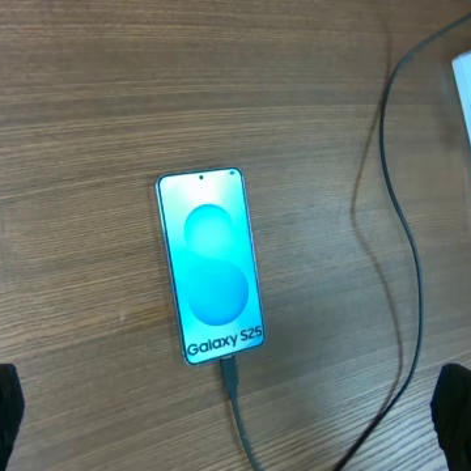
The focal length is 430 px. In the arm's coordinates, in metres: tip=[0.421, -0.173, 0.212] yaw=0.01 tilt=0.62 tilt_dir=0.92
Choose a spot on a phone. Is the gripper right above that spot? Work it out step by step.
Phone: at (202, 200)
Spot straight below the gripper: (101, 289)
Offset right in the picture ~ 0.072 m
Offset up in the picture ~ 0.066 m
Picture right, in the arm's axes = (cos(yaw), sin(yaw)) = (cos(0.01), sin(0.01)) = (1.000, 0.010)
Picture up, in the arm's axes = (-sin(yaw), cos(yaw)) = (-0.010, 1.000)
Move = offset right * picture right + offset up * picture up = 0.072 * (1.000, 0.010) + 0.066 * (-0.010, 1.000) = (0.071, 0.067) m
Target = tip + move = (0.421, -0.173) + (0.071, 0.067) = (0.492, -0.106) m
Distance to move = sqrt(0.071**2 + 0.067**2) = 0.098 m
Lined up (within 0.02 m)? 0.098 >= 0.02, so no
